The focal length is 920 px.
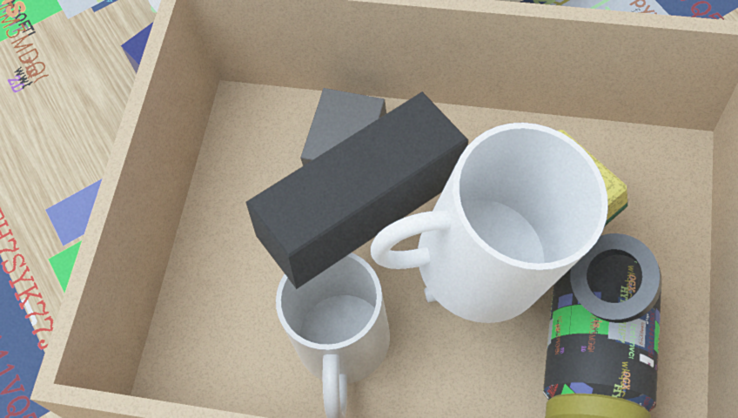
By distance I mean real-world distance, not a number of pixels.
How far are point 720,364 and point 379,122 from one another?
26.1 centimetres

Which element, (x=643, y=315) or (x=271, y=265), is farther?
(x=271, y=265)

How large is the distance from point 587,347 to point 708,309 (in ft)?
0.400

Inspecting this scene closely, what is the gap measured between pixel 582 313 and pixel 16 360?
39.2cm

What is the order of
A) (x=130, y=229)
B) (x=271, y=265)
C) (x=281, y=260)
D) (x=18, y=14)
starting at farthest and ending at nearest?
(x=18, y=14) > (x=271, y=265) > (x=130, y=229) > (x=281, y=260)

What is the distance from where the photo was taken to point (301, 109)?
71.8 centimetres

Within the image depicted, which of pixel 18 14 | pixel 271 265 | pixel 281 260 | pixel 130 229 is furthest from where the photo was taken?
pixel 18 14

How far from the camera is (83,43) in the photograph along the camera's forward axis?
2.517ft

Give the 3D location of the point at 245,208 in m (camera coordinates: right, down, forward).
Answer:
(-0.091, 0.000, 0.685)

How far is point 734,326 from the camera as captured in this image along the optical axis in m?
0.552

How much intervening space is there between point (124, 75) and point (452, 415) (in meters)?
0.379

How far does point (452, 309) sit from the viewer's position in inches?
21.21

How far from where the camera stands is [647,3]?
2.419 feet

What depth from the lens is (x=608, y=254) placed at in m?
0.560

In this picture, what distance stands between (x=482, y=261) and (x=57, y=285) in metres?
0.355

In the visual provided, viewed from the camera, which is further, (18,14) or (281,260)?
(18,14)

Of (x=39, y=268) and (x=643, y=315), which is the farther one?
(x=39, y=268)

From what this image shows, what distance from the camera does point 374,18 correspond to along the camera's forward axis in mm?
627

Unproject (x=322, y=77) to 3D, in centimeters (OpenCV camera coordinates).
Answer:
(-3.6, -10.1, 70.6)

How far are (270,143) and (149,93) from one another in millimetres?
129

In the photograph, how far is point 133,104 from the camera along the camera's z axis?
0.592 meters

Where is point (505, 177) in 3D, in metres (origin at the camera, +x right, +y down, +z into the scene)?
(0.079, -0.018, 0.537)

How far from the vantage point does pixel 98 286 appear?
22.05 inches
